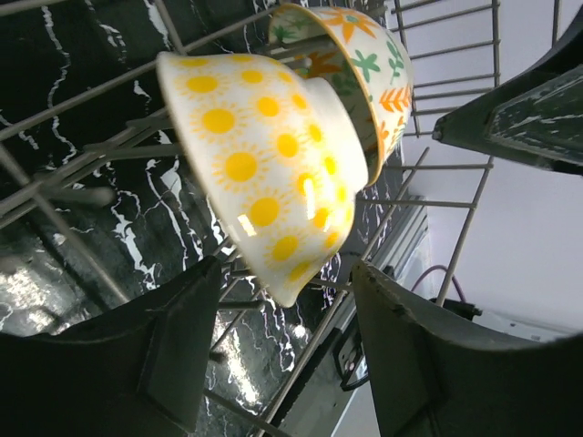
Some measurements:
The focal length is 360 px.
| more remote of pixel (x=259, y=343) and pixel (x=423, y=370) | pixel (x=259, y=343) |
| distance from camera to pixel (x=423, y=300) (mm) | 100 |
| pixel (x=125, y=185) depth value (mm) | 223 |
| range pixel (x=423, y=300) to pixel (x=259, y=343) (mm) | 272 |
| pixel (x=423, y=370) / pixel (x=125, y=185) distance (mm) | 206 |
